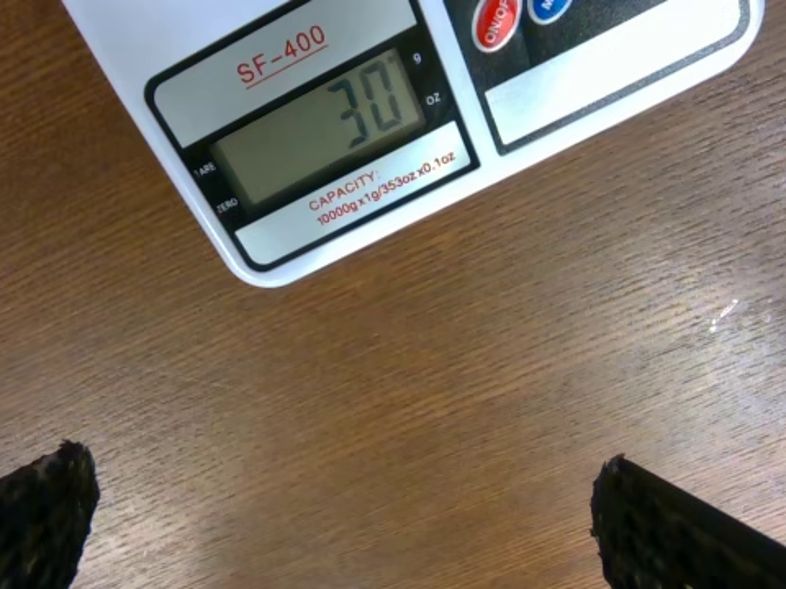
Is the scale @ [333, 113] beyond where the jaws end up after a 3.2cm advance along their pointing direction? Yep
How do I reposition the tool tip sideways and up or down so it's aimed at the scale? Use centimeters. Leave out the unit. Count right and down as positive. [-0.5, -5.5]
